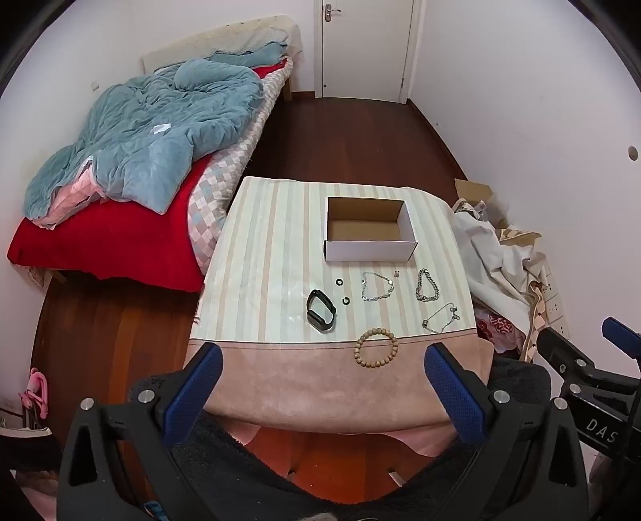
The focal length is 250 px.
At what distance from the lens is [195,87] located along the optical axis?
0.971 meters

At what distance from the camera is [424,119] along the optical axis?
1.740 metres

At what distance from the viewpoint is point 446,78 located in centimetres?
120.7

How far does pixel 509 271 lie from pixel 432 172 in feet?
3.128

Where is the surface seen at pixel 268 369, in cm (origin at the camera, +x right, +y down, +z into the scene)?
(-9.4, 17.0, 39.9)

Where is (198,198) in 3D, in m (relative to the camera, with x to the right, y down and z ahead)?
(-0.331, -0.198, 0.578)

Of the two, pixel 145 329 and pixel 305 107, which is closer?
pixel 145 329

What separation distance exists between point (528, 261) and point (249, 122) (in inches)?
47.91

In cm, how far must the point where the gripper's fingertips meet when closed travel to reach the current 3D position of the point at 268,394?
31.4

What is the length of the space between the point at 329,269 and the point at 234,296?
0.201 m

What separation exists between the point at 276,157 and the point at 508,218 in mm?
1390

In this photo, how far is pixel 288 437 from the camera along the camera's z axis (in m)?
0.687

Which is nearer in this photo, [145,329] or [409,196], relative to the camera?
[409,196]

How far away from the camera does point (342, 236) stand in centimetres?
54.6

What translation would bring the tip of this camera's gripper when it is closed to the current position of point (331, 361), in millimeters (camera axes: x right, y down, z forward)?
(17, 121, 278)

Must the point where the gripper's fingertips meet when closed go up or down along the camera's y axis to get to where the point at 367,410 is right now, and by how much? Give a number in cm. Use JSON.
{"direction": "down", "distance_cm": 19.9}

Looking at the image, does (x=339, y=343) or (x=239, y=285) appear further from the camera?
(x=239, y=285)

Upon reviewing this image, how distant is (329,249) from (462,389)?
41.4 centimetres

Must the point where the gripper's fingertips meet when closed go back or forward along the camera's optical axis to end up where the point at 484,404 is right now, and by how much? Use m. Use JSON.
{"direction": "back", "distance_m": 0.068}

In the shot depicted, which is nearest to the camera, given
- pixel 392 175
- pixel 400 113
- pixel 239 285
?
pixel 239 285

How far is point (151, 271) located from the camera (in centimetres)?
67.3

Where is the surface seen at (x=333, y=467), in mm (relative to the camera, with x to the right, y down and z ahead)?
(38, 654, 631)

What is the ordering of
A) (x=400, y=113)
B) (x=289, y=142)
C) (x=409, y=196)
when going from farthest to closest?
(x=400, y=113) → (x=289, y=142) → (x=409, y=196)

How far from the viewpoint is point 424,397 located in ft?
1.213

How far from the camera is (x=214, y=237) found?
60.1 cm

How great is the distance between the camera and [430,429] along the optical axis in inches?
15.21

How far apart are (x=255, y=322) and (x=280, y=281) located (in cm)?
9.7
